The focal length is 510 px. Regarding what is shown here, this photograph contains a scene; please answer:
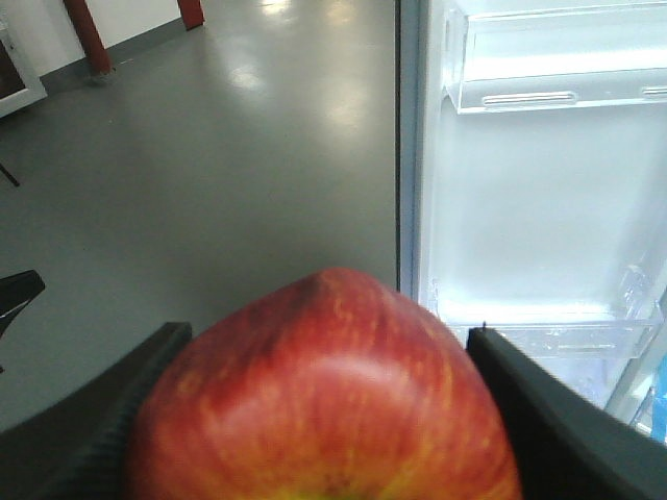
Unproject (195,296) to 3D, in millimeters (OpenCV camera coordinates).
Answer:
(-481, 224, 1819)

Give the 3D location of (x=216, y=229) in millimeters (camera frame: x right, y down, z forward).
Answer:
(-467, -13, 2080)

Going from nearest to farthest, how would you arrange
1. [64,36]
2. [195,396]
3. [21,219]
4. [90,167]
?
[195,396]
[21,219]
[90,167]
[64,36]

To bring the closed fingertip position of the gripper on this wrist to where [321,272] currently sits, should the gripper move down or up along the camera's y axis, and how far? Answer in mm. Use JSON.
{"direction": "up", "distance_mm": 22}

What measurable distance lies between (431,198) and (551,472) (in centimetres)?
52.7

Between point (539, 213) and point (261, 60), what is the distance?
9.611ft

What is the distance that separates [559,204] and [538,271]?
117 millimetres

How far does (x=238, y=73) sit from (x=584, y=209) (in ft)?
9.32

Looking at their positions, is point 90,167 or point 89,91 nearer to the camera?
point 90,167

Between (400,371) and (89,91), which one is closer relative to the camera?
(400,371)

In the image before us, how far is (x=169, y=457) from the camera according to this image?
0.12m

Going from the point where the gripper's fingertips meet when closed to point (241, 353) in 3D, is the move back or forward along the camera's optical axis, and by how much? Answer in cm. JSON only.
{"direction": "back", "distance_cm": 3.8}

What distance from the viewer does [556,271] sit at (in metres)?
0.72

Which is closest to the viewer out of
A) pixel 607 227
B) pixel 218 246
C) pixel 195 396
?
pixel 195 396

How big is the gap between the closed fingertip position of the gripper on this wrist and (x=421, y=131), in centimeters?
46.0

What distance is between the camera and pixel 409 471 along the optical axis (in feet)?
0.25

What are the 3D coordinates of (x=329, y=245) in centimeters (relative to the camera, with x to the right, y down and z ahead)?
(-0.9, 4.7, 194.7)

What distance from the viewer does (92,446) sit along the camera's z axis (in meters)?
0.07

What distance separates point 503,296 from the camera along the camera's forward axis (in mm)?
750

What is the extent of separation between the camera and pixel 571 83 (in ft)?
1.59

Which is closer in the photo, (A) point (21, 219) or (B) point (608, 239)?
(B) point (608, 239)

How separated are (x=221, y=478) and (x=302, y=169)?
2297 mm

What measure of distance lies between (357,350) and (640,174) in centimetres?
64.6

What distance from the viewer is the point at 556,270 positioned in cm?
71.7

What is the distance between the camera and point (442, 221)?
648 mm

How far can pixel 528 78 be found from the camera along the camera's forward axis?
0.49 metres

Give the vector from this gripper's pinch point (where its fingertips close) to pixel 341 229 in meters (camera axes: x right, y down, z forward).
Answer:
(0.035, -0.043, 1.885)
